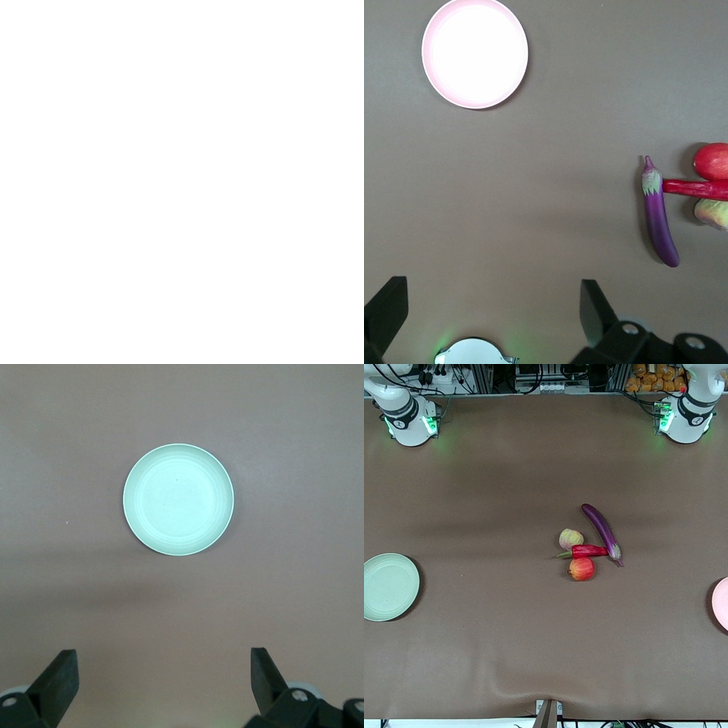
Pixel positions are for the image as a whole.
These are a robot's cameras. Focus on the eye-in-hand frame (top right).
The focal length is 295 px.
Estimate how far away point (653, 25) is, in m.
0.549
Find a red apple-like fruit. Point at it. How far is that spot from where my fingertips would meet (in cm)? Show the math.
Where the fingertips would meet: at (494, 296), depth ≈ 16.4 cm
Red apple-like fruit: at (718, 160), depth ≈ 54.3 cm
Ahead = object depth - fingertip depth = 54.3 - 16.4 = 37.9 cm
Right of the fingertips ≈ 39.4 cm
Down from the fingertips ≈ -10.7 cm
Total distance = sqrt(ahead^2 + right^2 + down^2) = sqrt(37.9^2 + 39.4^2 + (-10.7)^2) = 55.7 cm
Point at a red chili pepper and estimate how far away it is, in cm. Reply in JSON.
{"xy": [700, 188], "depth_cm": 55.9}
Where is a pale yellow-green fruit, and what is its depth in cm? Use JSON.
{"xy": [718, 214], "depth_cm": 56.1}
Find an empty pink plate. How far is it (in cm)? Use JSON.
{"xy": [474, 53], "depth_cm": 55.6}
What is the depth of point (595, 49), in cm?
56.0
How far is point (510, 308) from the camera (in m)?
0.682
